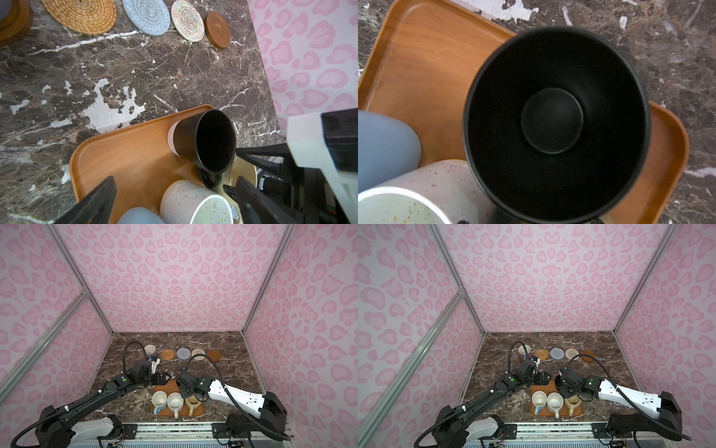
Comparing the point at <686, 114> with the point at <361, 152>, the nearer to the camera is the point at <361, 152>.
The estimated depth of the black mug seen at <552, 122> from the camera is 17.8 centimeters.
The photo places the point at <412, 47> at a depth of 20.6 centimeters.
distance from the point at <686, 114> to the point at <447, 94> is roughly 23.0 centimeters
